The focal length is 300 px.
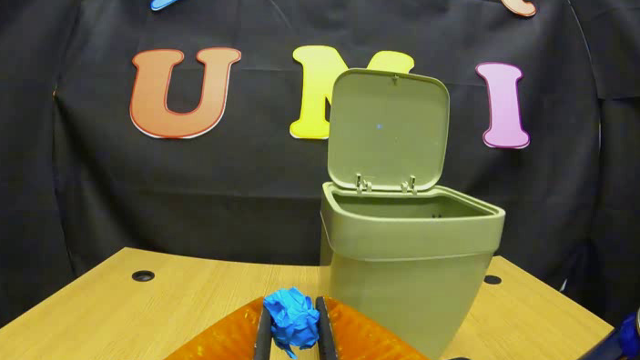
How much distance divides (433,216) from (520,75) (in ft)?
2.072

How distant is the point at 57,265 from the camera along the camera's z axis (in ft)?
1.807

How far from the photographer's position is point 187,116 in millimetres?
660

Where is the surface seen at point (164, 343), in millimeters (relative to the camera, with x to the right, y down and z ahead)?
(-224, 276, 320)

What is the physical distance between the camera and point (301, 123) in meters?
0.706

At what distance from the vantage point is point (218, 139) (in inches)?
26.47

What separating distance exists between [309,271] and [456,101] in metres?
0.643

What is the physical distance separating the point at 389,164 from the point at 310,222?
360 millimetres

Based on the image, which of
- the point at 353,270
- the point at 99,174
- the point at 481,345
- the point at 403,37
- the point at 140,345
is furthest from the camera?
the point at 403,37

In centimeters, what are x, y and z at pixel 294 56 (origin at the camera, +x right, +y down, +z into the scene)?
(-6.1, -36.2, 68.9)

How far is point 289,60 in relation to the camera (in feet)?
2.263

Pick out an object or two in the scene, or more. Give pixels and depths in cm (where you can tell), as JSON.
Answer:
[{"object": "light wooden desktop", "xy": [154, 311], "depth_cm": 39.3}, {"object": "blue pop can", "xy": [604, 355]}, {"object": "olive-green plastic desktop garbage bin", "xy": [404, 274], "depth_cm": 23.1}]

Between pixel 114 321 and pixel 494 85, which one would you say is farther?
pixel 494 85

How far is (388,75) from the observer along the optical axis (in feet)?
1.229

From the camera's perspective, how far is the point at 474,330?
0.390 m

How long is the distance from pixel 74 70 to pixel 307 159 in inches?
29.27

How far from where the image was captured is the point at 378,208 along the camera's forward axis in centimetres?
41.5
